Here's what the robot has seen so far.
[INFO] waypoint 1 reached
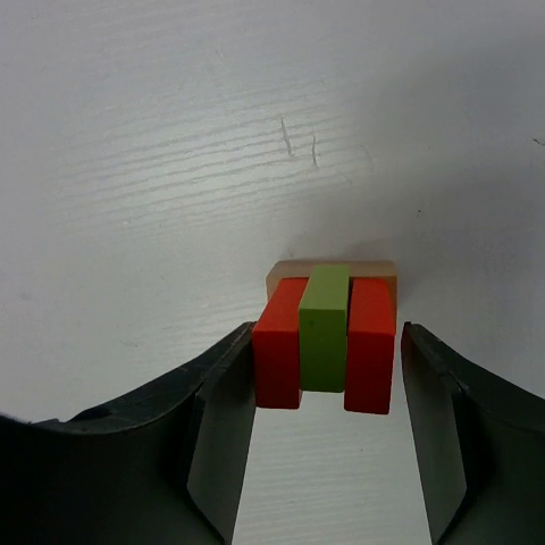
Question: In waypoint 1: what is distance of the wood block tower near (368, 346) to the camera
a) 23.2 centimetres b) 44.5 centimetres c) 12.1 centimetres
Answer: c

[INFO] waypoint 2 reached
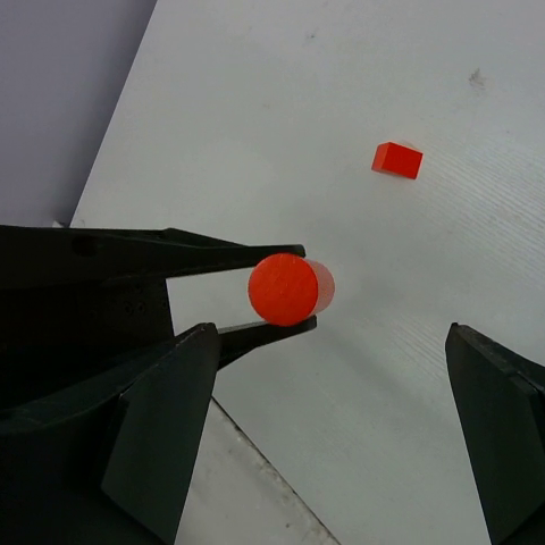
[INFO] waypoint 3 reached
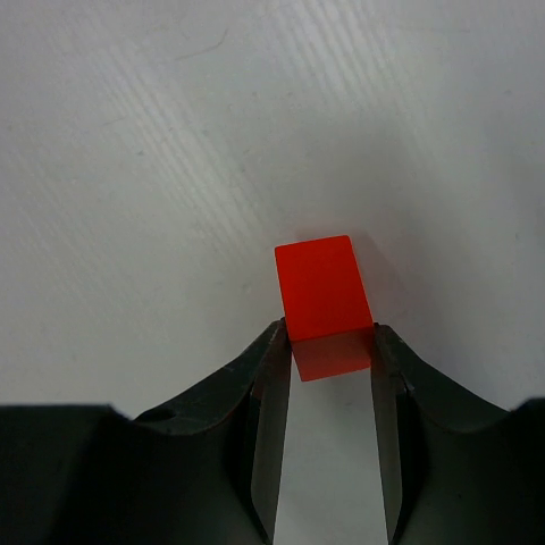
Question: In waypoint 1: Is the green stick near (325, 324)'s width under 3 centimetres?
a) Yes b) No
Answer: a

